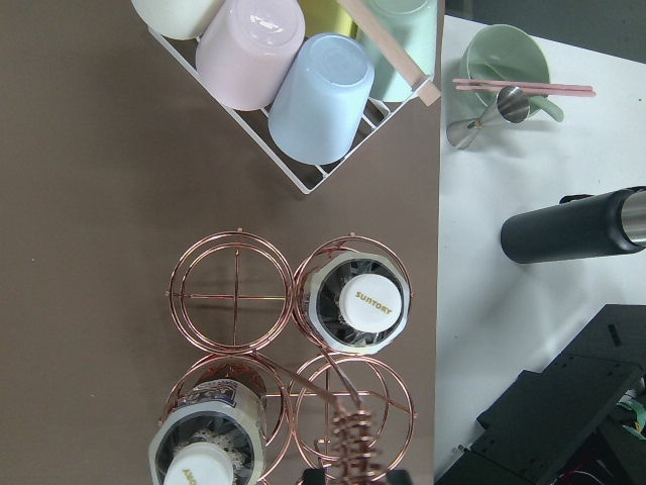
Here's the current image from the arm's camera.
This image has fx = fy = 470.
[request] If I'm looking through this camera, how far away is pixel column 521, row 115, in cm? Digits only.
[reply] 56.0
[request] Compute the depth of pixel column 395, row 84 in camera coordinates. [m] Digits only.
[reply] 0.404
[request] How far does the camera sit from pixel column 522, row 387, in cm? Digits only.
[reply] 61.9
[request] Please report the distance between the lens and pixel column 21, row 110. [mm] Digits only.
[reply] 423
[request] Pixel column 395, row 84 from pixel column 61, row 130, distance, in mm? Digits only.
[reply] 306
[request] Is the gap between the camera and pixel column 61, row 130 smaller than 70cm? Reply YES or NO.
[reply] YES
